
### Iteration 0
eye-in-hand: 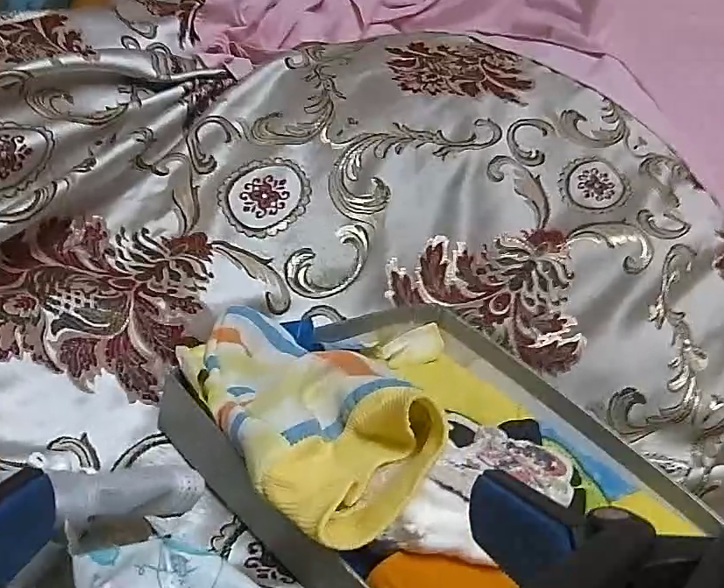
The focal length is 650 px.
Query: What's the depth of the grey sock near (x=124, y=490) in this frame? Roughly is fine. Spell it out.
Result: eighteen centimetres

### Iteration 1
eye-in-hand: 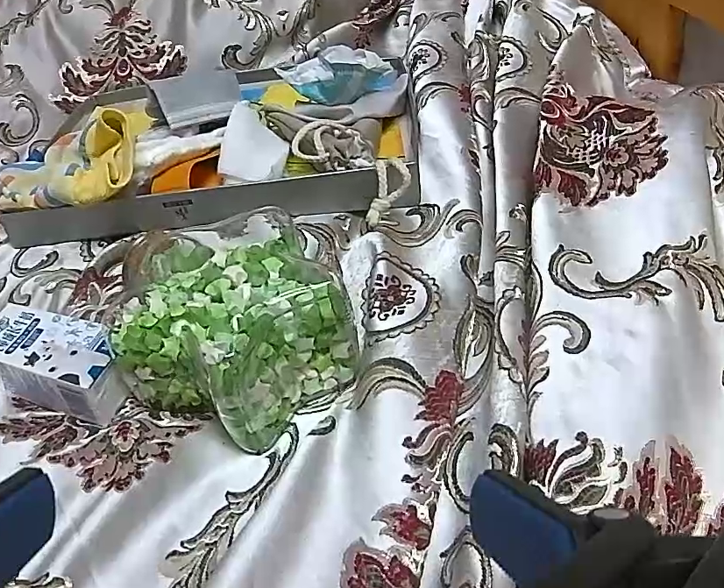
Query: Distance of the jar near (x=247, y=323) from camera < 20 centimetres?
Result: no
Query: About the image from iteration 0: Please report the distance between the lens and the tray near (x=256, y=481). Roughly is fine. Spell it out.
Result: twenty-four centimetres
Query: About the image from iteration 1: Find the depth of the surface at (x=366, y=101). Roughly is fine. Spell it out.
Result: fifty-five centimetres
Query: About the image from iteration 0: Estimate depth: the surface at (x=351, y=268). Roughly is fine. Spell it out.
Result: fifty centimetres
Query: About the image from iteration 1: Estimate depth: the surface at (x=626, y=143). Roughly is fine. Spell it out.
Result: thirty-nine centimetres
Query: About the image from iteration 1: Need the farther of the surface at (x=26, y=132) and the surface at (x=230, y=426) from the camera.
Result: the surface at (x=26, y=132)
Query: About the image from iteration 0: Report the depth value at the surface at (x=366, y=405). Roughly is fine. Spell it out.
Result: twenty-eight centimetres
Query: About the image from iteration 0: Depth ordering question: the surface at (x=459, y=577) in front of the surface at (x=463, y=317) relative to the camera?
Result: yes
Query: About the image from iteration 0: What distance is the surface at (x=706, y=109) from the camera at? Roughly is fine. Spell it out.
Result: seventy-eight centimetres
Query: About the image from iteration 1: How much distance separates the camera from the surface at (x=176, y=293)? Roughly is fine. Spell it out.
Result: thirty-seven centimetres
